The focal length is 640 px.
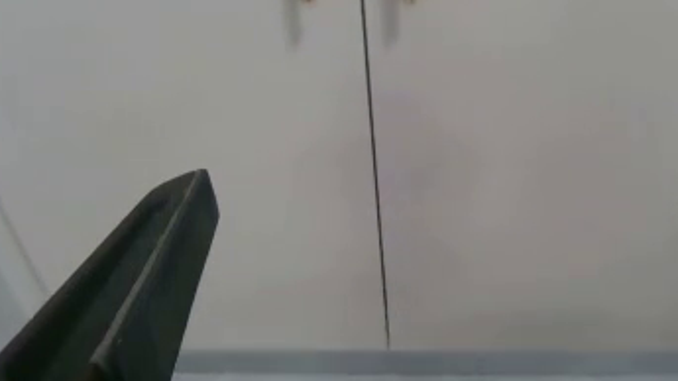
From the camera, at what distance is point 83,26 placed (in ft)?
1.93

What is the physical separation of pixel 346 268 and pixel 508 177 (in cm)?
21.7

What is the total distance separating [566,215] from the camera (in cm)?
66.5

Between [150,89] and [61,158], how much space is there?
0.13m

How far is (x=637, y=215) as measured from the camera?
65.6 cm

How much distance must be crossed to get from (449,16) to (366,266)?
12.20 inches

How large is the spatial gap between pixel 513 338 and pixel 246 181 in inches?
15.47

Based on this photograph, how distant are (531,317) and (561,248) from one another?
118 millimetres

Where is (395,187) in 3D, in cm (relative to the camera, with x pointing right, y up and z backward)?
(6.1, 0.3, -66.4)

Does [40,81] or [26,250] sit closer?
[40,81]

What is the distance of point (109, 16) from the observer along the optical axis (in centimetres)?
58.1

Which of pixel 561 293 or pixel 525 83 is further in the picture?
pixel 561 293

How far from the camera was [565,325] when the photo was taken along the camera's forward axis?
77.3 centimetres

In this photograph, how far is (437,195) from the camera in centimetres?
66.7

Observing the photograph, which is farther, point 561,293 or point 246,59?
point 561,293

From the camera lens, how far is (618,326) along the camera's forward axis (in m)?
0.77

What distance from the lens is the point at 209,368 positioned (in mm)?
949

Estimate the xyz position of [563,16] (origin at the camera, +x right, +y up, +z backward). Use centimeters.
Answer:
(19.3, 14.9, -53.6)

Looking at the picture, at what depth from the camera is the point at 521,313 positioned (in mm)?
767

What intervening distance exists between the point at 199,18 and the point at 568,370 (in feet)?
2.26

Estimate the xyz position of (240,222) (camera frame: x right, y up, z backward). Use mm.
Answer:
(-104, -36, -713)
